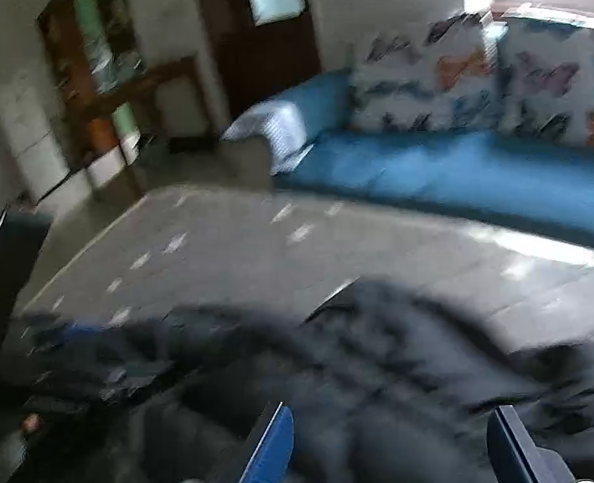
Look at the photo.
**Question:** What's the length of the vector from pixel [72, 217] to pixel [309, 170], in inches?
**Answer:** 96.2 in

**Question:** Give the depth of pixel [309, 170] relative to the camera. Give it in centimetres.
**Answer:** 114.3 cm

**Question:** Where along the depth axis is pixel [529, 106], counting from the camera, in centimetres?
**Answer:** 112.3 cm

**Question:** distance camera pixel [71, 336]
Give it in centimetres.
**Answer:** 23.8 cm

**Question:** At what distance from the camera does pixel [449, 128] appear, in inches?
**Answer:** 51.7 in

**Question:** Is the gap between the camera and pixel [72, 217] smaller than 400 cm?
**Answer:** yep

